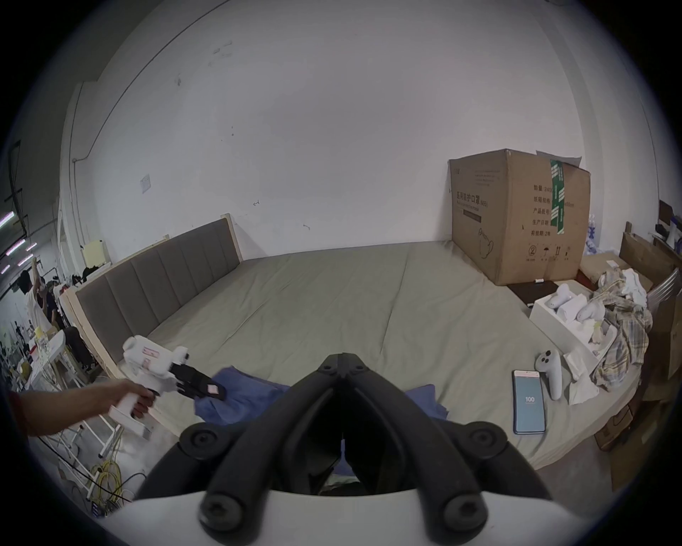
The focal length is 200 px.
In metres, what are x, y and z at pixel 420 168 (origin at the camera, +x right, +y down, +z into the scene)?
(0.460, -0.607, 1.013)

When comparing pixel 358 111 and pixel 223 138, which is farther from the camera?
pixel 223 138

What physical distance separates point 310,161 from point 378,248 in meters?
0.671

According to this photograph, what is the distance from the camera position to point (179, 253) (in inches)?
34.41

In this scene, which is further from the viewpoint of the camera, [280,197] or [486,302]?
[280,197]

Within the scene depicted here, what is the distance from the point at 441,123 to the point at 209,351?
1.540 m

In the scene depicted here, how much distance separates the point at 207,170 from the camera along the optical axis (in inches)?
46.57

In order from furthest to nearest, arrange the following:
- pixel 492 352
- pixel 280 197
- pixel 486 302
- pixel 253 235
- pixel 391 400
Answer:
pixel 253 235
pixel 280 197
pixel 486 302
pixel 492 352
pixel 391 400

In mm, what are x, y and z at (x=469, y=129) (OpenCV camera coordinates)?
(762, -851, 832)

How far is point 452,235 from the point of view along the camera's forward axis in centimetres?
112.5

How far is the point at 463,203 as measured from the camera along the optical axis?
0.888 m

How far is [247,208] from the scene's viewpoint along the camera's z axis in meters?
1.281

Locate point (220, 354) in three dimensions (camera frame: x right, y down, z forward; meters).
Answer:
(-0.367, 0.246, 0.511)

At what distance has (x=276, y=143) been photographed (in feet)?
3.500

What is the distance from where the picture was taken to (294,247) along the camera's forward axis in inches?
53.10

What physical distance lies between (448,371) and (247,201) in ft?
4.761

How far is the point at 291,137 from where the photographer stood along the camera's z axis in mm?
1038

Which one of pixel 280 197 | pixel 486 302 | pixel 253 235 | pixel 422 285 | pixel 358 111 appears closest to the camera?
pixel 486 302

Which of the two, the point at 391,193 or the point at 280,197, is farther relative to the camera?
the point at 280,197

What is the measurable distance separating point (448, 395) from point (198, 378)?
0.500 m

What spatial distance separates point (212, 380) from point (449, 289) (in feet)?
2.452

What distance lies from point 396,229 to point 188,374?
1.203m

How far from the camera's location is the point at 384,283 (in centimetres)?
76.7
